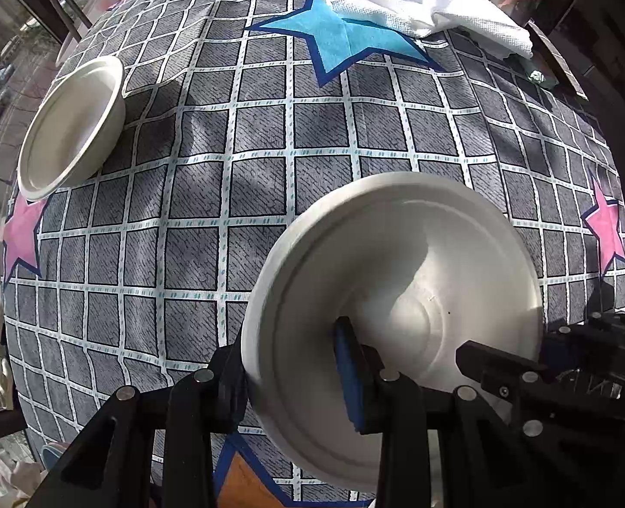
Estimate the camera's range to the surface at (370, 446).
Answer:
Approx. 9.7 centimetres
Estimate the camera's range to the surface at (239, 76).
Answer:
Approx. 14.6 centimetres
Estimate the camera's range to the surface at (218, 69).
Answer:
Approx. 14.7 centimetres
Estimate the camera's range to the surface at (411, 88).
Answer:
Approx. 14.6 centimetres
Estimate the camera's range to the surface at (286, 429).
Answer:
Approx. 9.2 centimetres
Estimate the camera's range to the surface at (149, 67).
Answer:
Approx. 14.8 centimetres
